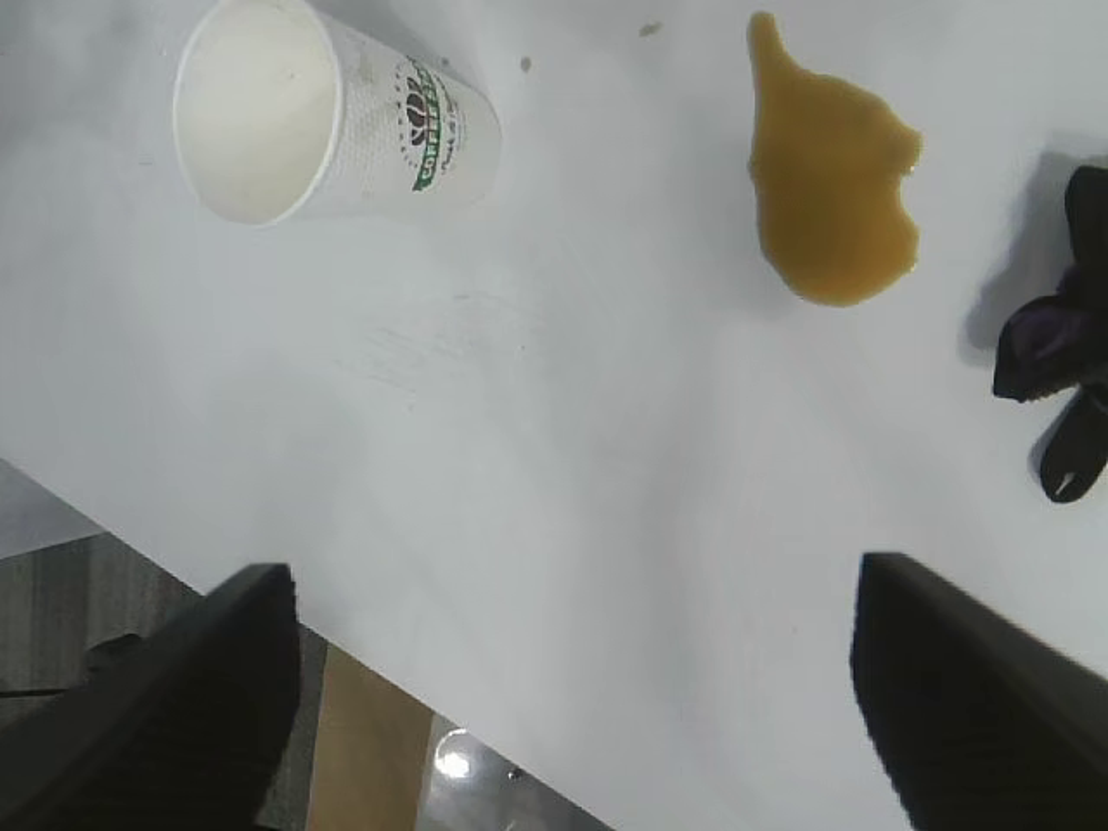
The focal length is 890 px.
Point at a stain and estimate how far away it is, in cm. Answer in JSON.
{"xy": [833, 154], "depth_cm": 32.2}
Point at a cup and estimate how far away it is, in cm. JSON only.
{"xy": [302, 120], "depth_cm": 34.0}
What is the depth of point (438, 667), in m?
0.434
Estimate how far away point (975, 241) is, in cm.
30.6
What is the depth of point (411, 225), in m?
0.425
